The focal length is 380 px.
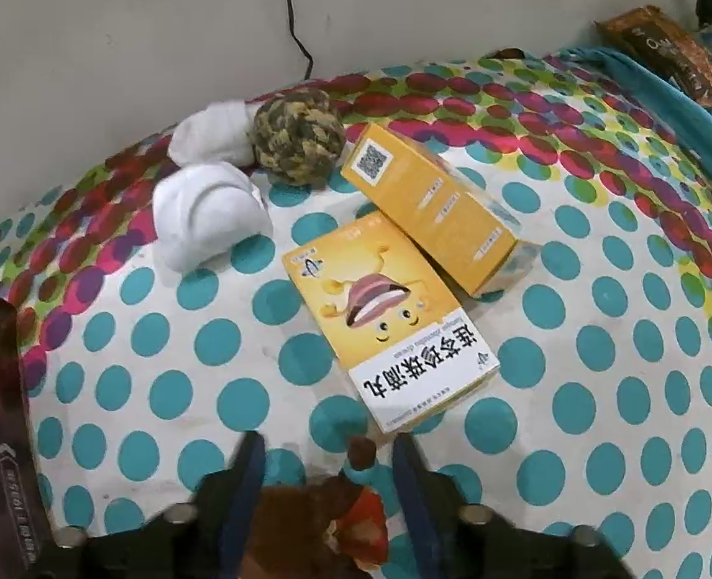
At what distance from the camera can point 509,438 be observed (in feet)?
0.477

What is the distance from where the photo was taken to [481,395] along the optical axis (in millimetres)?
155

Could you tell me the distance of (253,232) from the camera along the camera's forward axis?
18.7 cm

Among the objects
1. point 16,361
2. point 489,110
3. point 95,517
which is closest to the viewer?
point 95,517

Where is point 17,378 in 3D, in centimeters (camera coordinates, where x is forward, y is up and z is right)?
(16.2, -4.7, -20.9)

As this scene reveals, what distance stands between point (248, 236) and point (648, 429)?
23.5 centimetres

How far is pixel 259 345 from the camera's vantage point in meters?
0.171

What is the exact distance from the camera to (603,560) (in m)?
0.052

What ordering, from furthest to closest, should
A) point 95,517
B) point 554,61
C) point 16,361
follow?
point 554,61
point 16,361
point 95,517

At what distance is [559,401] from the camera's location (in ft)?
0.496

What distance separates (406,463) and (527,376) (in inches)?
3.49

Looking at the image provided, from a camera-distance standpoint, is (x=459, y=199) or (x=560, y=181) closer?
(x=459, y=199)

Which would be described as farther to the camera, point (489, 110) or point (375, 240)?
point (489, 110)

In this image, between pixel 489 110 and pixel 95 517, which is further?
pixel 489 110

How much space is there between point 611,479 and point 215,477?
6.59 inches

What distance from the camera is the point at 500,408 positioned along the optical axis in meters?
0.152

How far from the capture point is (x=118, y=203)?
22.6cm

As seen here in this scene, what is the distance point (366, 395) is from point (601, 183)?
8.62 inches

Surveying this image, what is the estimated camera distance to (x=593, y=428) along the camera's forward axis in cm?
14.4

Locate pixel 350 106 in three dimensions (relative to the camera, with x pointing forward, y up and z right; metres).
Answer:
(0.254, 0.133, -0.002)

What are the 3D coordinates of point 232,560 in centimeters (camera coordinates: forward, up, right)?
(6.6, -5.9, -2.7)

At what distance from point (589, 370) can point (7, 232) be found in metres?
0.438

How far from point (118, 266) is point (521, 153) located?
266 mm
